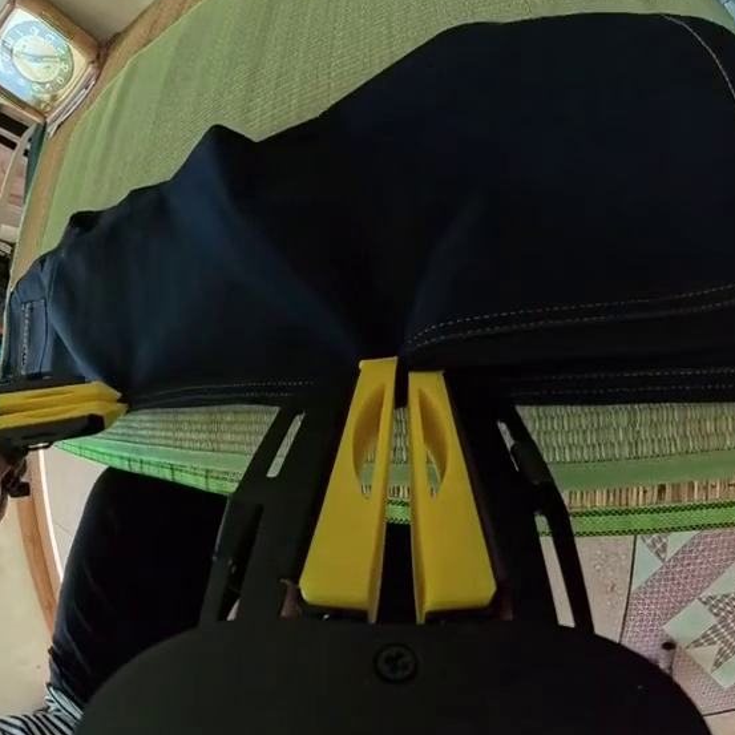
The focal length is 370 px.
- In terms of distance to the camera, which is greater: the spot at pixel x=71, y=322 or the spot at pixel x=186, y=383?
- the spot at pixel x=71, y=322
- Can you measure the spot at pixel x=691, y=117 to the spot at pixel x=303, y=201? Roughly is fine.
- 32 cm
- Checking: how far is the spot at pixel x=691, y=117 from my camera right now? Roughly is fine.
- 17 cm
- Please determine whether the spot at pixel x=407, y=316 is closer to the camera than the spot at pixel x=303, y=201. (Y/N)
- Y
